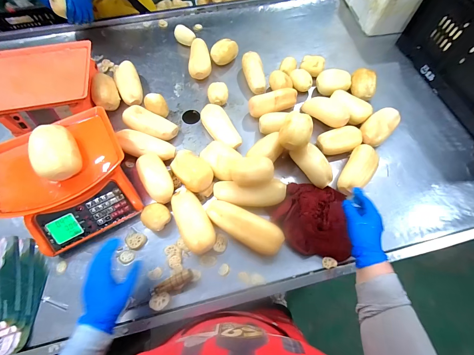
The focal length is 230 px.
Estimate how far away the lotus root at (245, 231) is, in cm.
54.9
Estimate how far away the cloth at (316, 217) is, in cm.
57.0
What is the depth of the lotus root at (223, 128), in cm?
67.9
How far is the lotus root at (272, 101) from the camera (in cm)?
71.9
